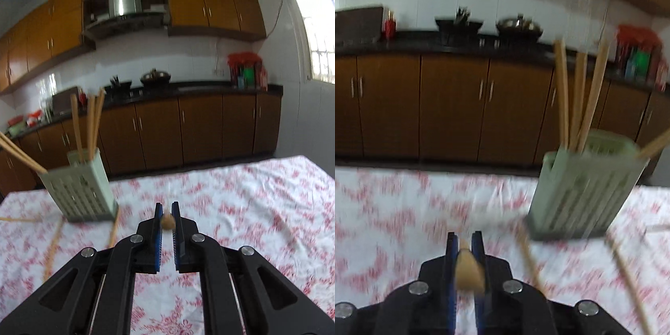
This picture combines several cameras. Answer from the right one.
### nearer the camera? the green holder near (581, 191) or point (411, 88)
green holder near (581, 191)

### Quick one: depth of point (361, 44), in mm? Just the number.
1248

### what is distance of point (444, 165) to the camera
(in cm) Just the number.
154.1

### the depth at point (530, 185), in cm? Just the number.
43.0

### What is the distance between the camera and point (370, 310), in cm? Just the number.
6.1

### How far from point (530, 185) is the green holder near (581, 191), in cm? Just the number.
15.7

